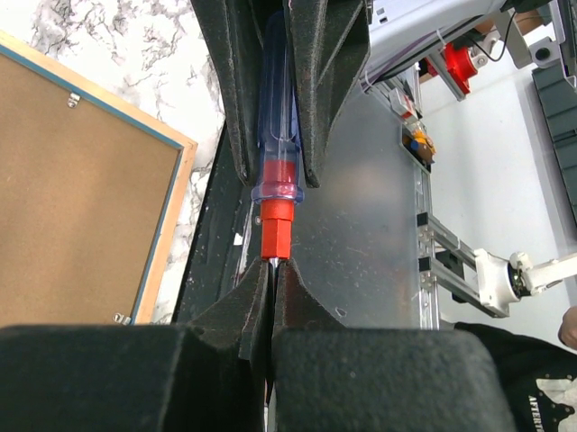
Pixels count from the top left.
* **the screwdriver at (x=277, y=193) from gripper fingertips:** 1.4 inches
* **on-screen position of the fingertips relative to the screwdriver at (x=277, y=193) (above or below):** below
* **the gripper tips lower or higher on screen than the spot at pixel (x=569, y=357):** higher
